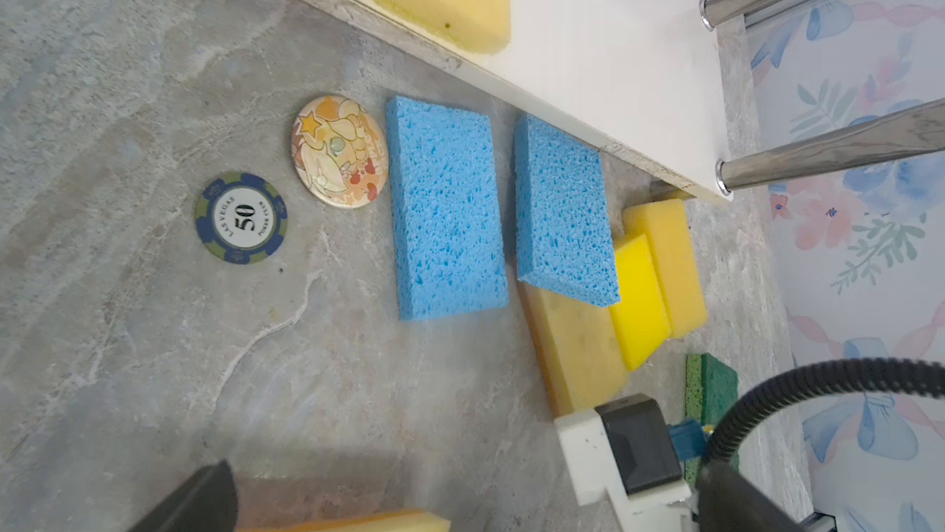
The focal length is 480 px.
(1) What's the horizontal direction, as seen in this image, that the round picture badge located at (337, 152) should be moved to line up with the gripper?
Solution: right
(2) Keeping the camera still, which direction would the poker chip located at (240, 217) have to move to be centred left-to-right in the image? Answer left or right.
Solution: right
(3) Does 60 mm of forward motion overshoot the poker chip located at (240, 217), in terms of where the gripper's fingertips end up? (Y/N)
Solution: N
(4) Is 100 mm of forward travel enough to carry the fingertips beyond the point where they line up with the round picture badge located at (337, 152)? (Y/N)
Solution: N
